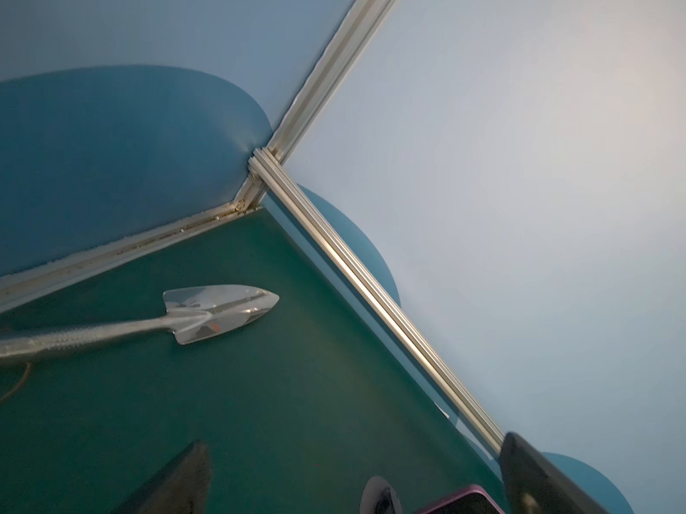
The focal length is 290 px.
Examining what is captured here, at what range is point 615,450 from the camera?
496 millimetres

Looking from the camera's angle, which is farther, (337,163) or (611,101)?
(337,163)

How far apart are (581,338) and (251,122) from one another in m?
0.61

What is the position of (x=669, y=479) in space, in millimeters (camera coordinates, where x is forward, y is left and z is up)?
(476, -610, -385)

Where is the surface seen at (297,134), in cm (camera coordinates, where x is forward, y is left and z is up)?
(51.1, 7.7, 18.9)

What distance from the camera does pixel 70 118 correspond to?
0.24m

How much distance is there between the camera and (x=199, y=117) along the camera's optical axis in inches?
13.78

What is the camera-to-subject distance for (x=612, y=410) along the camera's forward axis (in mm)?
475

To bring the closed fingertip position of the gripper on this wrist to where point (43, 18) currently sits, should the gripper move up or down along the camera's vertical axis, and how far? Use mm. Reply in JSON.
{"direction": "up", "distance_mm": 191}

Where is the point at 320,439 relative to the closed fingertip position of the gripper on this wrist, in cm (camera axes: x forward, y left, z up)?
(29.3, 3.4, -17.9)

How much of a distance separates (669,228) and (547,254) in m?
0.14

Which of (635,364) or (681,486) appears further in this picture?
(681,486)

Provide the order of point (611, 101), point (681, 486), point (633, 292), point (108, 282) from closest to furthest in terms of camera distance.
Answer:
point (108, 282) < point (611, 101) < point (633, 292) < point (681, 486)

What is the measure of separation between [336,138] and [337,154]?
23 millimetres

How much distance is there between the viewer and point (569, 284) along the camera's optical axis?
43.8cm

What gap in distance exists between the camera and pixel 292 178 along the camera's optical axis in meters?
0.56

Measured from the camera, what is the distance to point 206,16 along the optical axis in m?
0.27

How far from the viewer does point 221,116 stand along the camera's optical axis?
37.8cm

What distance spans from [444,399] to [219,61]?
634mm

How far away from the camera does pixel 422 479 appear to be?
0.46 metres

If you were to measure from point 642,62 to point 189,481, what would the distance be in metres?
0.53

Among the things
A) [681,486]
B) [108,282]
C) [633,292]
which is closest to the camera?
[108,282]

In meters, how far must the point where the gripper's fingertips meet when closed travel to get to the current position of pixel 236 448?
0.29

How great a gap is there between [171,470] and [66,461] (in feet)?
0.84

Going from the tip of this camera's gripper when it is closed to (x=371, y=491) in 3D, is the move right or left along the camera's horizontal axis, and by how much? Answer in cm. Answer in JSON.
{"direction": "right", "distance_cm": 3.9}

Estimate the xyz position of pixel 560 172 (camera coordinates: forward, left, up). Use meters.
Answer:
(0.397, -0.300, 0.106)

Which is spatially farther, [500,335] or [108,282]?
[500,335]
